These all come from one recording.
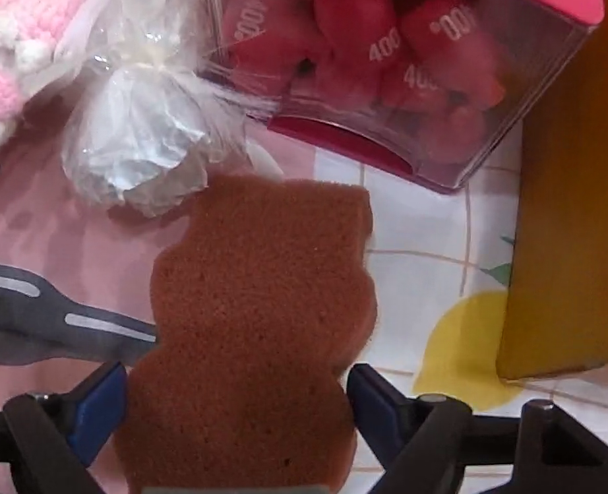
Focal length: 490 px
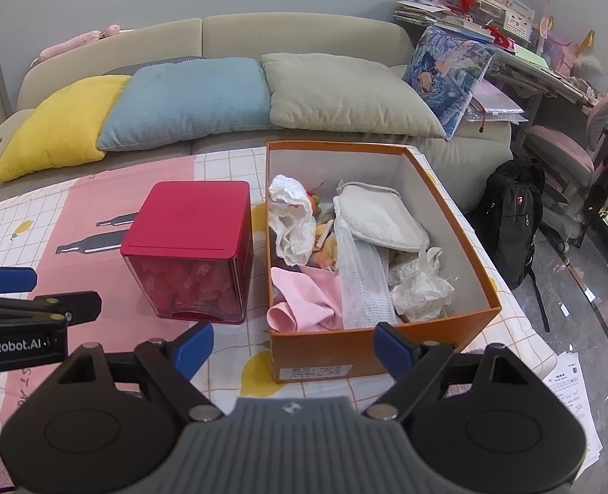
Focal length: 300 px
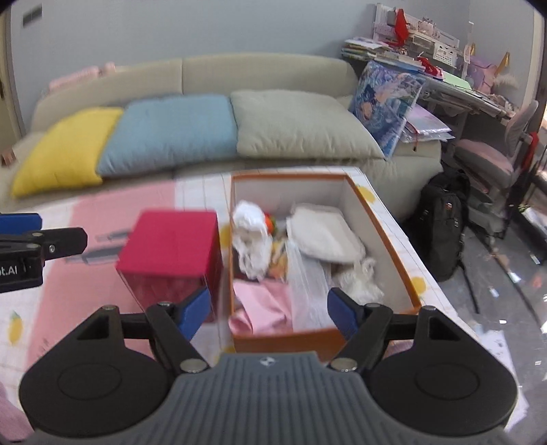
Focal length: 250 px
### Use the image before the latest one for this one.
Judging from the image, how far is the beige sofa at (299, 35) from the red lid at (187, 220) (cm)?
118.2 cm

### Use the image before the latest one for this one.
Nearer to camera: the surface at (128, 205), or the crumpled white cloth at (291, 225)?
The crumpled white cloth at (291, 225)

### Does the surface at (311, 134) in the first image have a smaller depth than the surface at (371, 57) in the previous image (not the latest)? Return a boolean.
True

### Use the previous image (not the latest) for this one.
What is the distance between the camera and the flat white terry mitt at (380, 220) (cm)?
34.3 cm

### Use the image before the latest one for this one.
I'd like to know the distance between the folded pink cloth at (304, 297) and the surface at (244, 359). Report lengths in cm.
10.5 cm

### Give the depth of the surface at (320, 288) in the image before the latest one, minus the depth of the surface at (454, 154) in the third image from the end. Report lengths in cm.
10.4 cm

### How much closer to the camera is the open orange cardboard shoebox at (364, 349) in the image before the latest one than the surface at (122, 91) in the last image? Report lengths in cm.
76.5 cm

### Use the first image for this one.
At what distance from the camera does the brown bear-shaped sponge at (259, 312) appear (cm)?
13.7 cm

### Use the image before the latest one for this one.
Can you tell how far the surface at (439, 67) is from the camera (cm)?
72.8 cm

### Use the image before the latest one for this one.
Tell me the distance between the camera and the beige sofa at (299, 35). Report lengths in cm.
106.5 cm

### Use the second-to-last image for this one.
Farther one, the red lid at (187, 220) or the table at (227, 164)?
The table

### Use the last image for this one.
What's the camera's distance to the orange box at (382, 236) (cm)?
33.9 cm

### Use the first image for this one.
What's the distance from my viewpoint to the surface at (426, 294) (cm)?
19.7 cm

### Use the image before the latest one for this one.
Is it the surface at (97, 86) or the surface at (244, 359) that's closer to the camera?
The surface at (244, 359)

